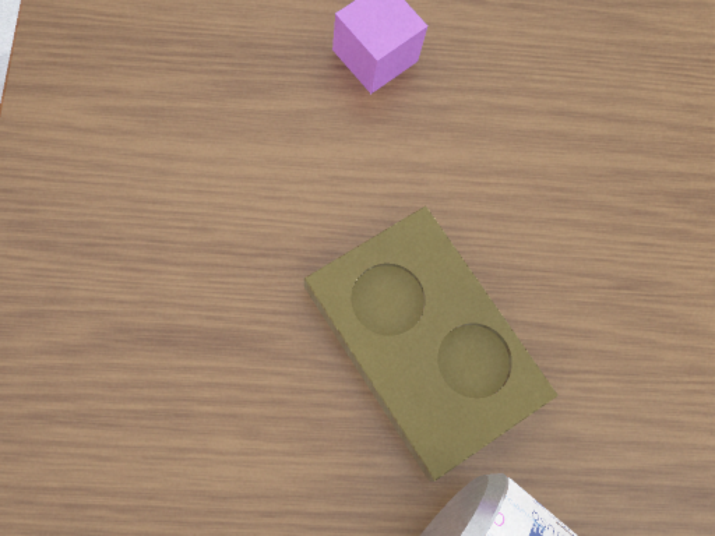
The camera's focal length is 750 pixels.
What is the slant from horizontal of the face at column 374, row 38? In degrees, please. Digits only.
0

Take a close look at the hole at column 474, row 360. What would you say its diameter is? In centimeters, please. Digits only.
3

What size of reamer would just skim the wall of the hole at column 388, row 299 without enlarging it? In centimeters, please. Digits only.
3

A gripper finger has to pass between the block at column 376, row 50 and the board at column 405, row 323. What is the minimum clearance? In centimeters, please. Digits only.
6

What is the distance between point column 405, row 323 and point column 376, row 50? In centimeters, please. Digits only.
11

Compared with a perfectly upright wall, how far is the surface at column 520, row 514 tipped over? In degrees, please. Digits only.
45

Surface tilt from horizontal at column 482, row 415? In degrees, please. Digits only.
0

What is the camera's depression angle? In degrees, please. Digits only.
74

